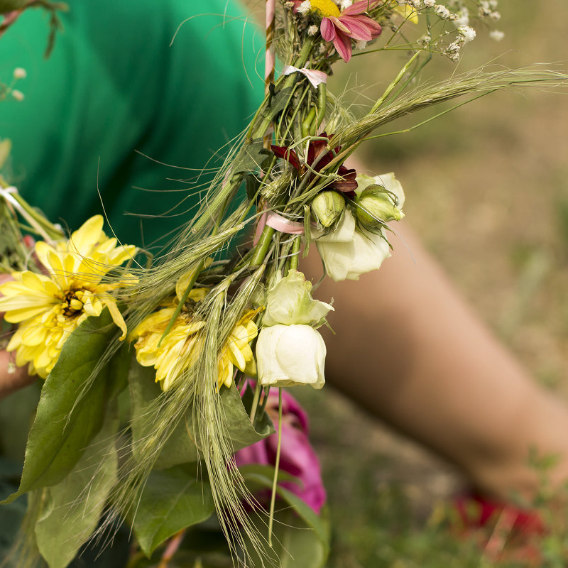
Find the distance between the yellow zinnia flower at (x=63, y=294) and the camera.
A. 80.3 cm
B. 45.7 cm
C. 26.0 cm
B
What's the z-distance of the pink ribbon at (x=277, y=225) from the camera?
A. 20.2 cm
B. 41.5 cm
B
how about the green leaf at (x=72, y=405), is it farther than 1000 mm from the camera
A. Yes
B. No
B
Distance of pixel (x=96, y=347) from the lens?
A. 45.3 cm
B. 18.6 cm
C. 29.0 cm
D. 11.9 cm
A
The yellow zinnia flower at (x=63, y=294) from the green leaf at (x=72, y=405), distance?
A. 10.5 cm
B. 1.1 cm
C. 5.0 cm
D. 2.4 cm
C
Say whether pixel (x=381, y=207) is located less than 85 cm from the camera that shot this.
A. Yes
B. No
A
